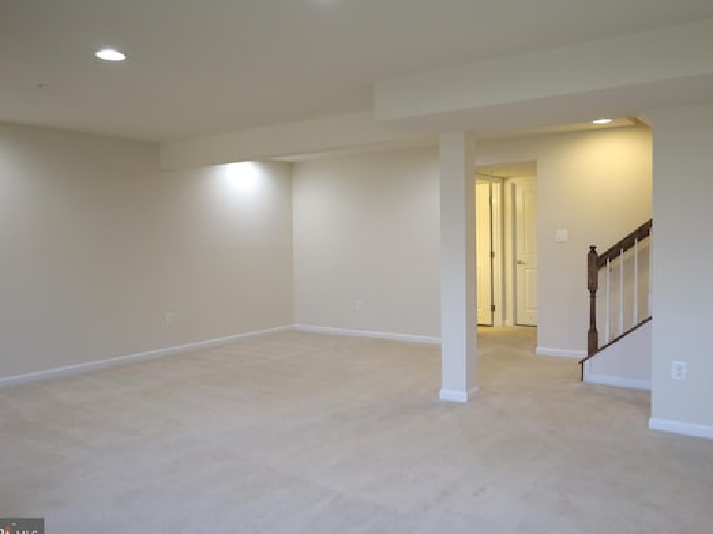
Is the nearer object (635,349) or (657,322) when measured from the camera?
(657,322)

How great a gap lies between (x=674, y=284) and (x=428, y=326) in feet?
11.3

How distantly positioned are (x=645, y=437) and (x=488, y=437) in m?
0.96

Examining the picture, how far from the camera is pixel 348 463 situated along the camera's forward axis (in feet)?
10.5

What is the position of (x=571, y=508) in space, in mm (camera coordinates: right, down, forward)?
(982, 1102, 2603)

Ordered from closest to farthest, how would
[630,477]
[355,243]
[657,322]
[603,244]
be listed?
[630,477] → [657,322] → [603,244] → [355,243]

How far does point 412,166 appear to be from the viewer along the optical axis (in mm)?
6813

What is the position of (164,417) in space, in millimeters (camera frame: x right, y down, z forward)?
(-1351, 1061, 4170)

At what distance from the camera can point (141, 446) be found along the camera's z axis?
361 cm

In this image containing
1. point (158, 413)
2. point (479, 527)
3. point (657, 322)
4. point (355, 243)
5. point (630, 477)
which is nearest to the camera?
point (479, 527)

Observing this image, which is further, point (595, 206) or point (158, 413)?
point (595, 206)

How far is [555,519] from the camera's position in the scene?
2.51m

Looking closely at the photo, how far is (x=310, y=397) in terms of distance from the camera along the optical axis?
14.9ft

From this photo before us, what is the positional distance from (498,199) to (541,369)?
10.3 ft

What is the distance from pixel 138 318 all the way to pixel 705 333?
5166 millimetres

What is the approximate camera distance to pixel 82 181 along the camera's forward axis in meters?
5.65

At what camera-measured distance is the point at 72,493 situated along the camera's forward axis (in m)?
2.95

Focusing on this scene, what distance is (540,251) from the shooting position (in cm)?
591

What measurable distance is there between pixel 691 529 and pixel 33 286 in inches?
209

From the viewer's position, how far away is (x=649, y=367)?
456cm

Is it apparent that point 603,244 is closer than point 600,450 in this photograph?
No

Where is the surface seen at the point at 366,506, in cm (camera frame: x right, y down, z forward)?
(5, 111, 270)

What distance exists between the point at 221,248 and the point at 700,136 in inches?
203
